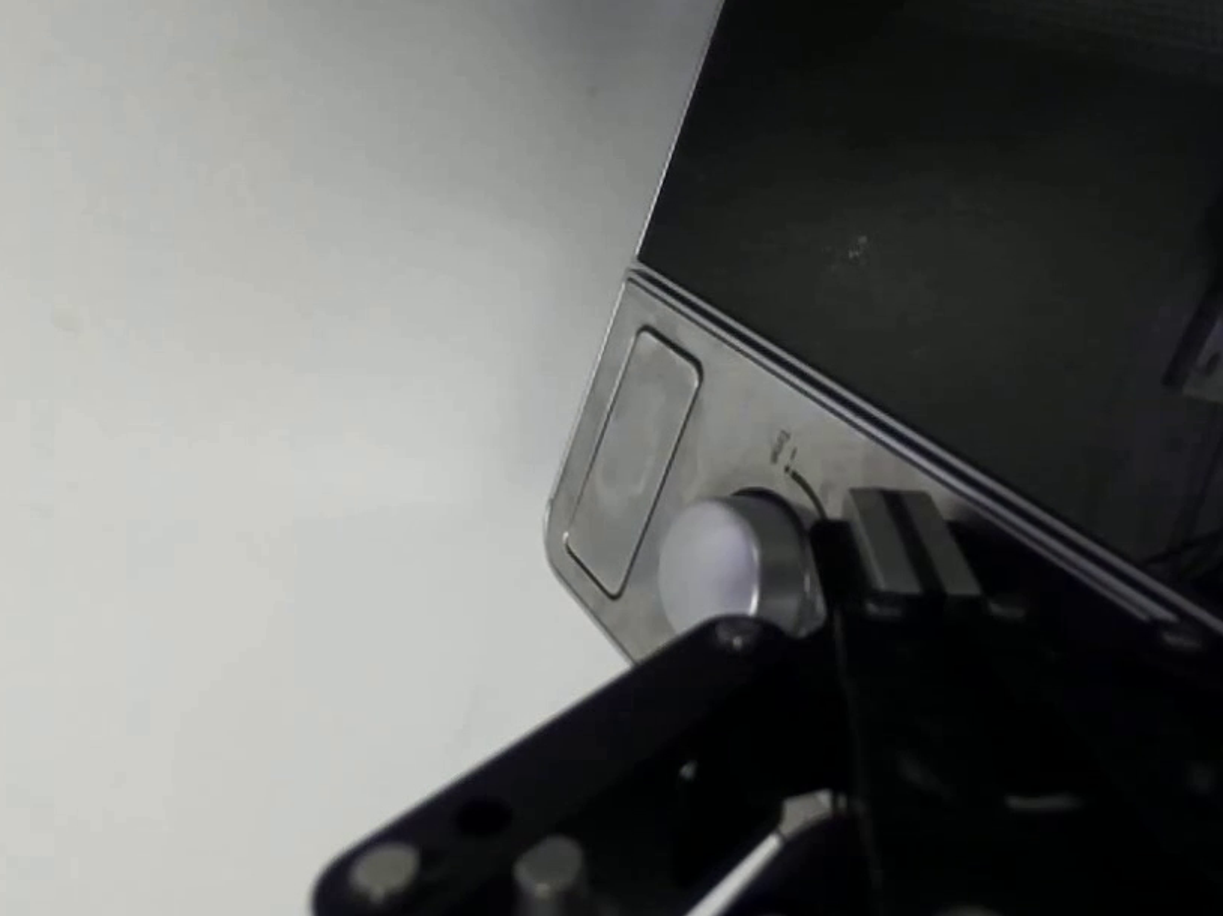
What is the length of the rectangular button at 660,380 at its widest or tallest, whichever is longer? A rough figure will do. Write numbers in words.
six centimetres
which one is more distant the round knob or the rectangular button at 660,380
the rectangular button
